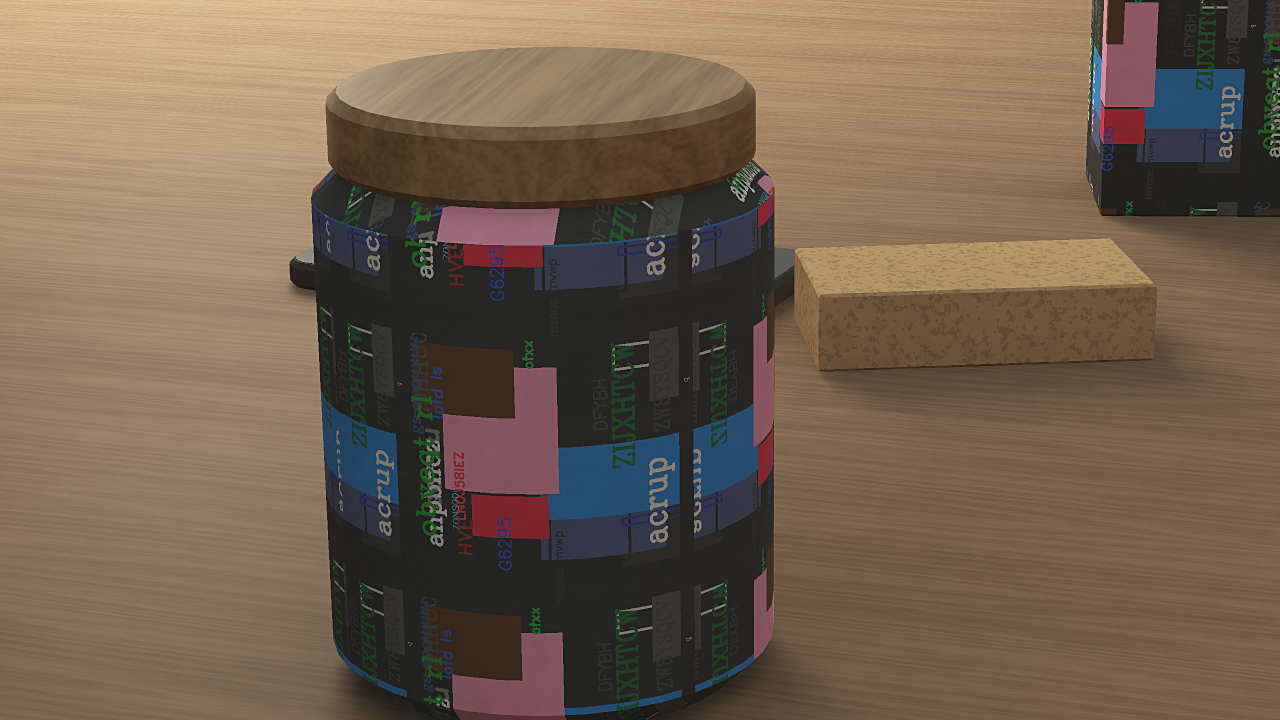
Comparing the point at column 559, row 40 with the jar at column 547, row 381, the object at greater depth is the point at column 559, row 40.
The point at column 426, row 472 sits 49cm from the camera.
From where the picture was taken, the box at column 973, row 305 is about 71cm away.
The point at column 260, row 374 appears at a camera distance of 72cm.
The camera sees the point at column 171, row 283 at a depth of 81cm.
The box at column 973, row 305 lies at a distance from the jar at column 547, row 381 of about 26cm.
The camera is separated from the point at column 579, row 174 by 47cm.
